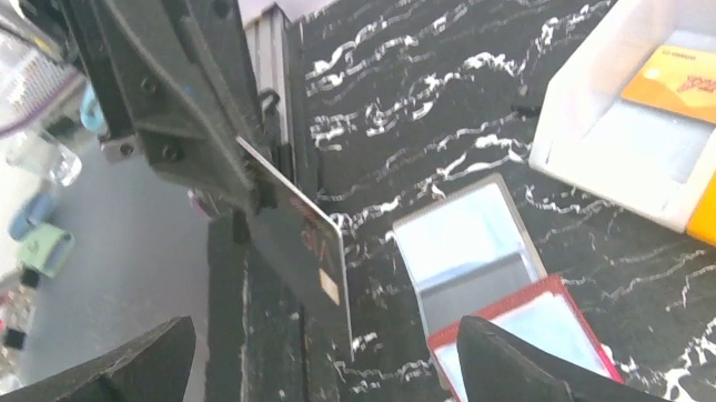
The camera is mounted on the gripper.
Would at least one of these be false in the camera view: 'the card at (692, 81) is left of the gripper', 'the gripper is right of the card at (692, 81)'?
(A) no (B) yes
B
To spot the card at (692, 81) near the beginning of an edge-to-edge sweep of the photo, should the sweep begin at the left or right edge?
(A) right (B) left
A
